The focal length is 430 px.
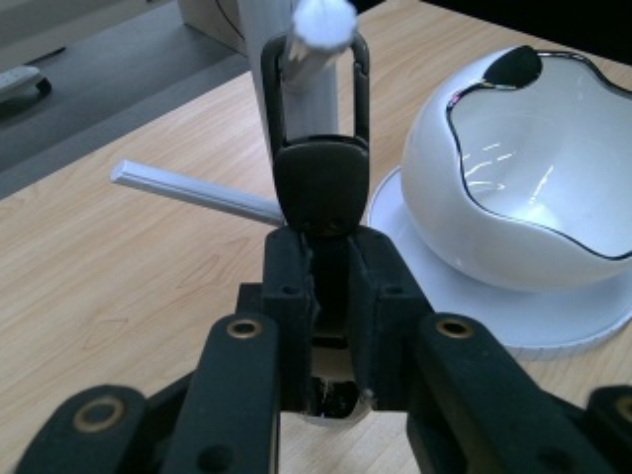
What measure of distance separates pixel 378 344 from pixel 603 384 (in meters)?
0.217

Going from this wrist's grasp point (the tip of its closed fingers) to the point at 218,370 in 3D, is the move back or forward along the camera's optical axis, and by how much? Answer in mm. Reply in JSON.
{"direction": "back", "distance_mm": 52}

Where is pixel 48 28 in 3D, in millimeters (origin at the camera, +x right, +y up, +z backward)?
(-737, 574, -1114)

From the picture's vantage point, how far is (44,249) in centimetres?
30.9

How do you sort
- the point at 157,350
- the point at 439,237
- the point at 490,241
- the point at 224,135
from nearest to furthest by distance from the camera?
the point at 490,241
the point at 439,237
the point at 157,350
the point at 224,135

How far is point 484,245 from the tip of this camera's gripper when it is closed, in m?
0.122

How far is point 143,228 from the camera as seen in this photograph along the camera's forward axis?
0.318 metres

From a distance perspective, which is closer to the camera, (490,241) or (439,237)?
(490,241)

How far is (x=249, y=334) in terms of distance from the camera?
0.235 ft

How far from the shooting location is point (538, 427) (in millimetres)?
53

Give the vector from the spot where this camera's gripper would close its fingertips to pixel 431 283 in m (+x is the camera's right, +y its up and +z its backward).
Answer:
(0.068, -0.020, -0.149)

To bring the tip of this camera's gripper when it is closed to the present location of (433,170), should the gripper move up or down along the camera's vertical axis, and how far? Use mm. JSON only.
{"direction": "up", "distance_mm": 40}

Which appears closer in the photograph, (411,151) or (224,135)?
(411,151)

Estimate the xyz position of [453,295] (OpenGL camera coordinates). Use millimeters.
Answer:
(79, -34, -257)

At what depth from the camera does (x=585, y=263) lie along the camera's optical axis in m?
0.199

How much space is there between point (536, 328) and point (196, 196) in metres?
0.205

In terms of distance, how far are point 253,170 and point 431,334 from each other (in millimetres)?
297

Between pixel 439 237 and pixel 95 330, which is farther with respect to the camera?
pixel 95 330

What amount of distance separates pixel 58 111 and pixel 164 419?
1845mm

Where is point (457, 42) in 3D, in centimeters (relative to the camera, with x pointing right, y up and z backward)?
(14.8, 20.6, -46.6)

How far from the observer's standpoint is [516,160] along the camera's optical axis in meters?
0.284

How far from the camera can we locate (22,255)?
1.004 ft

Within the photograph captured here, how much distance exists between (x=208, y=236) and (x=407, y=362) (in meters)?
0.249

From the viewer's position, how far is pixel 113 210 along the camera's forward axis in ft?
1.090

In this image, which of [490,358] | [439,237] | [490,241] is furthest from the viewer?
[439,237]

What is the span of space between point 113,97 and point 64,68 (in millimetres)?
403

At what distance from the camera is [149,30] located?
1.916 m
